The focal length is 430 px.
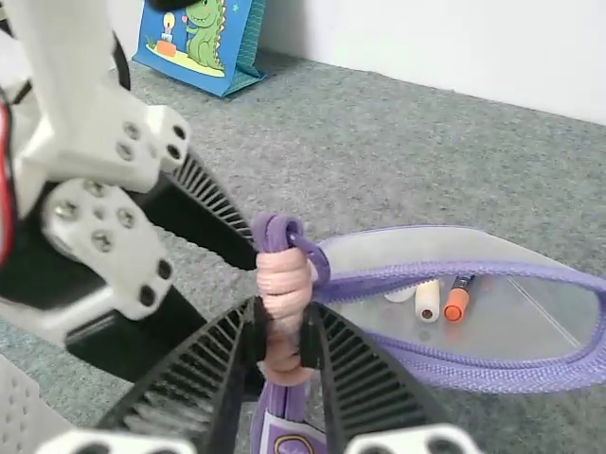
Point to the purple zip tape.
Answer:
(491, 374)

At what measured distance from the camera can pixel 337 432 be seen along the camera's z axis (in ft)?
0.26

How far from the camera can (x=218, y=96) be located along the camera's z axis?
551mm

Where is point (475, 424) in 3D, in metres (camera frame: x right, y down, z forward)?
(0.095, 0.114, 0.249)

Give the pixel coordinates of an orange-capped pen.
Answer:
[457,304]

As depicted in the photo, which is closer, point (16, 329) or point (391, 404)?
point (391, 404)

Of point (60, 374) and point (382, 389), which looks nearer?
point (382, 389)

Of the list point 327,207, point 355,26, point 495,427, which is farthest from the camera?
point 355,26

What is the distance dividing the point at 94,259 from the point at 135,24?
0.85 meters

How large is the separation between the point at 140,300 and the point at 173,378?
0.096ft

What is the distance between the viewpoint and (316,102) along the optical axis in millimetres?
519

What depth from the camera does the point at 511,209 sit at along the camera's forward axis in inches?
14.47

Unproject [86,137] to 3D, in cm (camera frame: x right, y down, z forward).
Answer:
(-5.3, -2.1, 10.0)

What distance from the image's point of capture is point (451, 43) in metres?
0.47

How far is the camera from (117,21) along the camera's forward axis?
832 millimetres

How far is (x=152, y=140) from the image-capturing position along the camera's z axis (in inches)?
4.95

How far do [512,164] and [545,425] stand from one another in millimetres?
245

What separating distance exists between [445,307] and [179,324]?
0.20 metres

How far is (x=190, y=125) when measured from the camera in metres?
0.51
